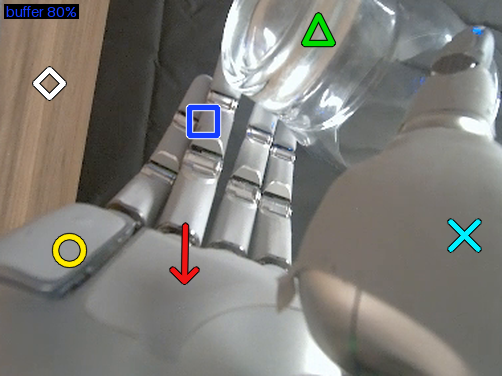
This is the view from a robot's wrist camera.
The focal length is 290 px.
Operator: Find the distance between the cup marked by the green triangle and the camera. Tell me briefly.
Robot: Estimated at 9.6 cm.
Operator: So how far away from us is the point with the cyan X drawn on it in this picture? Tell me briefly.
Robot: Close to 5.0 cm.
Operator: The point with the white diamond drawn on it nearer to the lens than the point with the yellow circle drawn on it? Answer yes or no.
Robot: No
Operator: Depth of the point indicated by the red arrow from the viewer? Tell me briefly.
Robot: Roughly 7.0 cm.
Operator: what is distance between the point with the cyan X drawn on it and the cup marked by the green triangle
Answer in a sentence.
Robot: It's about 7.3 cm.
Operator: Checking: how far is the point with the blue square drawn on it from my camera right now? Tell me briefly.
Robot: About 13.0 cm from the camera.
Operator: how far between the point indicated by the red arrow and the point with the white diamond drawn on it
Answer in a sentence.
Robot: They're about 27.7 cm apart.
